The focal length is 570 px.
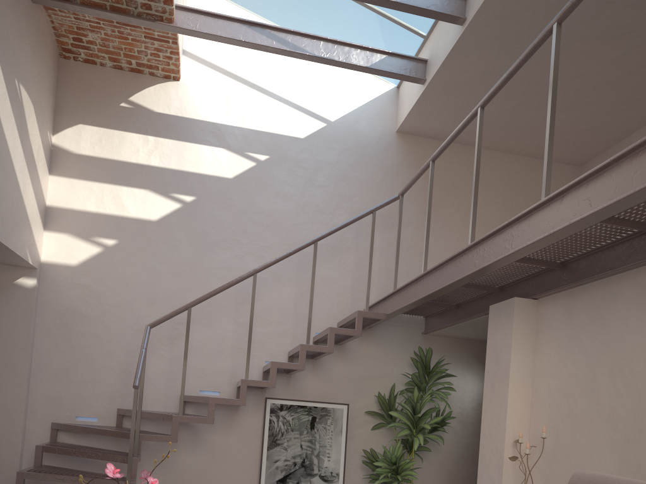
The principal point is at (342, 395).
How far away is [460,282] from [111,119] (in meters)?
4.17

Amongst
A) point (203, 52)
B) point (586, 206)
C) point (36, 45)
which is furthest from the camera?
point (203, 52)

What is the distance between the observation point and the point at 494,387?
4364mm

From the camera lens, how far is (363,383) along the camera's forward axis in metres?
6.30

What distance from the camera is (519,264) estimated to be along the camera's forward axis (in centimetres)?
403

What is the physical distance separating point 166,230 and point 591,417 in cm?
447

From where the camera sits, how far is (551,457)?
12.7 ft

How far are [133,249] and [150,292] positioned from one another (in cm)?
46

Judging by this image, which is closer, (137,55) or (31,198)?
(31,198)

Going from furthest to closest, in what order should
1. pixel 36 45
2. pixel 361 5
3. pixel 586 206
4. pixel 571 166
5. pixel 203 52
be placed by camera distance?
pixel 571 166, pixel 203 52, pixel 361 5, pixel 36 45, pixel 586 206

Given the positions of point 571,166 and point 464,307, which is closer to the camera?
point 464,307

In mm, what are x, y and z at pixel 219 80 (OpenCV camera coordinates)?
(-1291, -3299, 5997)

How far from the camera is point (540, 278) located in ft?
13.7

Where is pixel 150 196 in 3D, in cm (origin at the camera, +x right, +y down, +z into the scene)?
(-196, -203, 584)

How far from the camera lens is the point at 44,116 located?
5354 millimetres

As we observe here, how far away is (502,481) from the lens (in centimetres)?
413

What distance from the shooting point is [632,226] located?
301 cm

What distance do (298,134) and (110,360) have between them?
10.2ft

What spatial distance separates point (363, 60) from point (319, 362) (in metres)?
2.95

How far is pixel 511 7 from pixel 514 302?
7.48 feet

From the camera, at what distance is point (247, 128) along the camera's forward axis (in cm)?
606

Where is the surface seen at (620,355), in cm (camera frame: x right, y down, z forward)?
(160, -22, 329)

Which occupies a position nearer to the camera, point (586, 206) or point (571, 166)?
point (586, 206)
